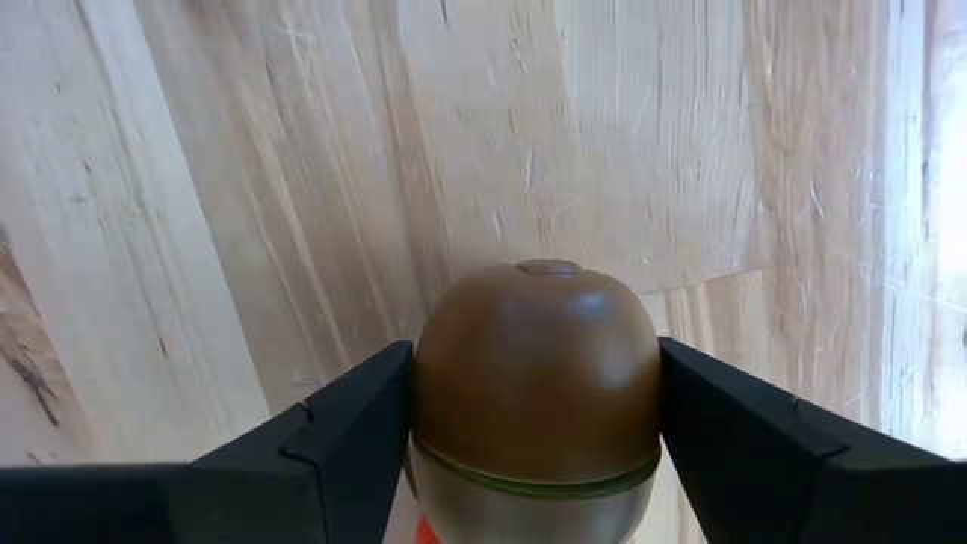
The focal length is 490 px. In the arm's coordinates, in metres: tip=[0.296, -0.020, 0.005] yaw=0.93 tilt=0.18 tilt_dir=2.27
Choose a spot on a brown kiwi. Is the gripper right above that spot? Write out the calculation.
Brown kiwi: pixel (538, 384)
Going straight down, the gripper lands at: (540, 357)
Error right in the picture ≈ -0.003 m
Error up in the picture ≈ 0.004 m
Picture right, in the arm's axes = (cos(yaw), sin(yaw)) = (cos(0.93), sin(0.93)) = (0.598, 0.802)
Picture up, in the arm's axes = (-sin(yaw), cos(yaw)) = (-0.802, 0.598)
Move = error right × picture right + error up × picture up = -0.003 × (0.598, 0.802) + 0.004 × (-0.802, 0.598) = (-0.005, 0.000) m
Goal = tip + move = (0.296, -0.020) + (-0.005, 0.000) = (0.291, -0.020) m
Distance to move = √((-0.005)² + 0.000²) = 0.005 m
Lined up (within 0.02 m)? 0.005 < 0.02, so yes
